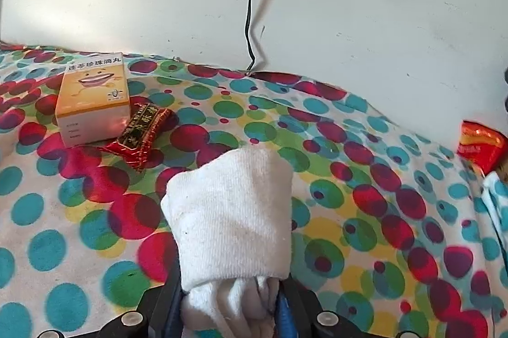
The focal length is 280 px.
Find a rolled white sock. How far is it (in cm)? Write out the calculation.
Position in the image: (230, 222)
Opposite edges: (177, 248), (290, 250)
Size in pixels = √((290 - 177)² + (250 - 248)²) = 113 px
Actual size ≈ 4.0 cm
Depth = focal length · actual size / size in pixels = 280 · 4.0 / 113 = 9.9 cm
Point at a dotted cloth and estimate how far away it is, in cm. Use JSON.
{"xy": [0, 249], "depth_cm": 11.7}
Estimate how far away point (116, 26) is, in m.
0.252
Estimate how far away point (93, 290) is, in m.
0.116
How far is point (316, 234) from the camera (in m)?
0.153
